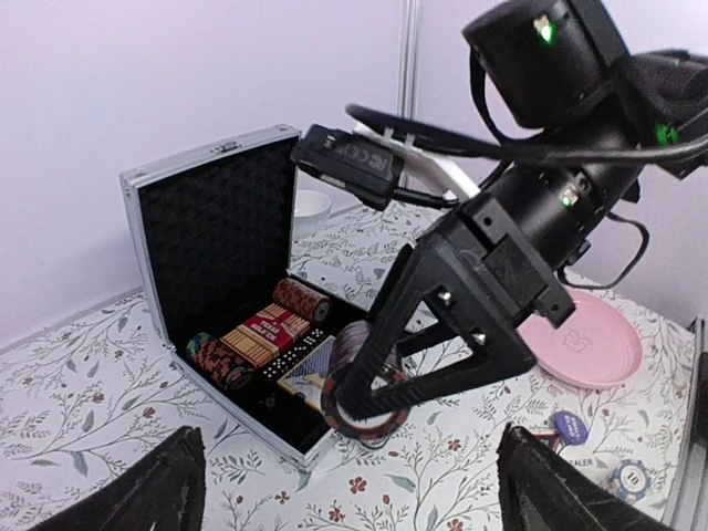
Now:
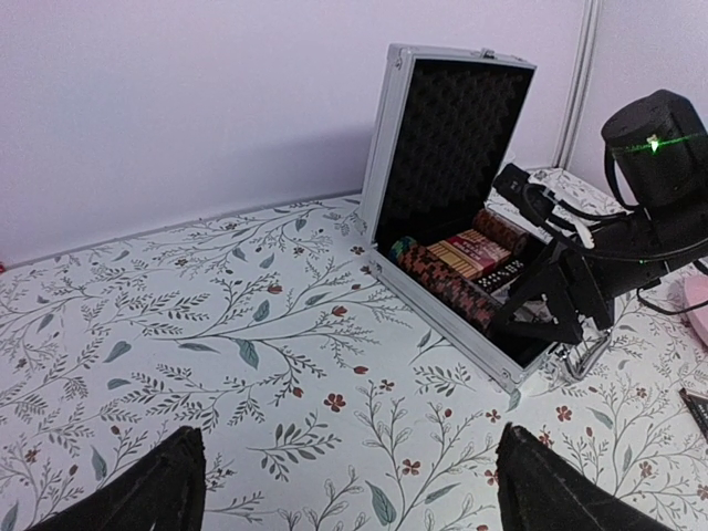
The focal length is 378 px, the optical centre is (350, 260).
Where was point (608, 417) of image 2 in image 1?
[410, 480]
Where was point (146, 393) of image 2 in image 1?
[13, 508]
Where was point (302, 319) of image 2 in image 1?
[119, 425]
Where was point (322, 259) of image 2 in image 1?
[137, 360]
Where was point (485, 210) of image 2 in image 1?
[284, 281]
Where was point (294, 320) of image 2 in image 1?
[113, 427]
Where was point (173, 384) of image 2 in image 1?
[30, 498]
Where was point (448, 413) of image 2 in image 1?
[240, 499]
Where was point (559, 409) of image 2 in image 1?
[352, 482]
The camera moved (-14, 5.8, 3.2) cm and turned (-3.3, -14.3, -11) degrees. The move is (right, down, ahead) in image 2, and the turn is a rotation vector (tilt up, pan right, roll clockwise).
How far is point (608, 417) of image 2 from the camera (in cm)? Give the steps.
In image 1: (410, 480)
Lens distortion: too large to triangulate
Depth ≈ 26.3 cm
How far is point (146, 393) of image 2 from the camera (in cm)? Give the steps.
In image 1: (13, 508)
Lens distortion: too large to triangulate
Depth ≈ 27.2 cm
